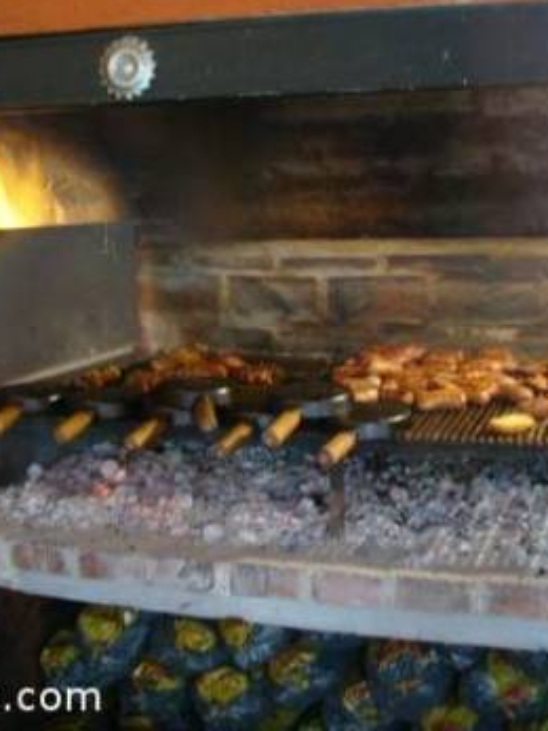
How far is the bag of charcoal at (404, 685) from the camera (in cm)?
173.2
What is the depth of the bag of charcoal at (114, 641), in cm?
197.5
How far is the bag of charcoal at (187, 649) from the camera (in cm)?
192.4
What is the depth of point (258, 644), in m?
1.878
